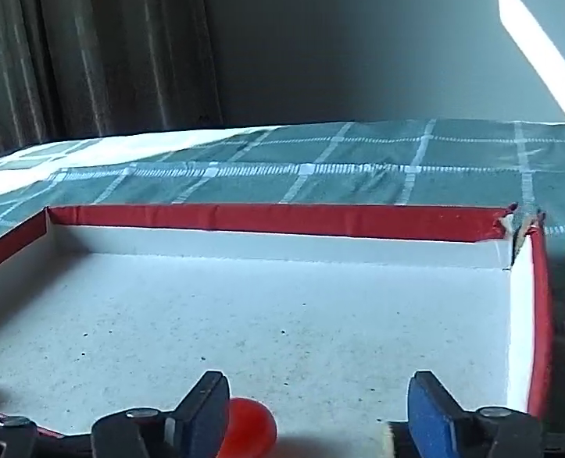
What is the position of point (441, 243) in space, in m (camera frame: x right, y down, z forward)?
(0.087, 0.008, 0.312)

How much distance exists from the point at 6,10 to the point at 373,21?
28.19 inches

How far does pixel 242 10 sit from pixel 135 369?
3.878ft

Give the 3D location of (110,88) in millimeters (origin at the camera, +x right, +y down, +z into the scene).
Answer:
(-364, -296, 1176)

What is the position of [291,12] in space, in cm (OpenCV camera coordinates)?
(1.7, -47.9, 123.4)

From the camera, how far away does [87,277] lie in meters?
0.363

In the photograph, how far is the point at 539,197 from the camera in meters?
0.391

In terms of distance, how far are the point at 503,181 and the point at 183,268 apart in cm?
24.8

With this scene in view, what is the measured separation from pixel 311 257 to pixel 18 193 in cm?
37.9

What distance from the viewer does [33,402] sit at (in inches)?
9.88

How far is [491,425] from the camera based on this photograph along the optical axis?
90mm

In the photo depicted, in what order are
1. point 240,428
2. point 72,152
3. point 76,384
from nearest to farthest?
point 240,428
point 76,384
point 72,152

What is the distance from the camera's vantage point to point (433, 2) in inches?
41.45

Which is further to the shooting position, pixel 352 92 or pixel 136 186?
pixel 352 92

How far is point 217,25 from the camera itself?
1.352 m

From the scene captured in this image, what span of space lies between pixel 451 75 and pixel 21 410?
3.401 feet

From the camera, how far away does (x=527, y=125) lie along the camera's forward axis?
569mm

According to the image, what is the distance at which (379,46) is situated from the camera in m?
1.155

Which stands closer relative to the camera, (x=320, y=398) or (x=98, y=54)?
(x=320, y=398)

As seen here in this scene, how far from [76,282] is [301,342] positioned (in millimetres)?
166

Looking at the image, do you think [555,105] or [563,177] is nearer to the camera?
[563,177]

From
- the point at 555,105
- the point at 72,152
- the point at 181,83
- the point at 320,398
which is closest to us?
the point at 320,398

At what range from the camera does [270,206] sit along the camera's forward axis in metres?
0.346
